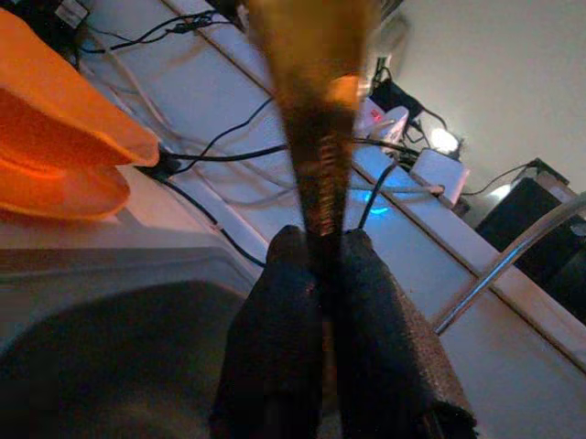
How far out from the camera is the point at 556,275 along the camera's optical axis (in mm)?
517

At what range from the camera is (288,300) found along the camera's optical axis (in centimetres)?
6.5

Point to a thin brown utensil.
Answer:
(317,109)

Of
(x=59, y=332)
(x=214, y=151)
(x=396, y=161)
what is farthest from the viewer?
(x=214, y=151)

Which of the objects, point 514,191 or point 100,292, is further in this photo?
point 514,191

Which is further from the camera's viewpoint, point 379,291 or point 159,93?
point 159,93

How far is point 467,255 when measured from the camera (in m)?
0.460

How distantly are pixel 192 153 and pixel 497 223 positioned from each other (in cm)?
46.4

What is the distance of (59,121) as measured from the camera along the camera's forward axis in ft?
0.641

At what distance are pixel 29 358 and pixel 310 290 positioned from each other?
161 mm

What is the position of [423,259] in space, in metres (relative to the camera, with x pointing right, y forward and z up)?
(0.172, 0.486, -0.058)

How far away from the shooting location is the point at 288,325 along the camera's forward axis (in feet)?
0.200

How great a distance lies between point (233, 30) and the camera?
1.728 ft

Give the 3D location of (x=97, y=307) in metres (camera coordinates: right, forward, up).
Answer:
(-0.114, 0.214, -0.054)

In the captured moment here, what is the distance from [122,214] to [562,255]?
1.880ft

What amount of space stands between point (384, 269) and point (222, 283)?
1.102 feet

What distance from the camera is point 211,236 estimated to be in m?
0.476

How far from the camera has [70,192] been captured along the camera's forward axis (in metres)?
0.269
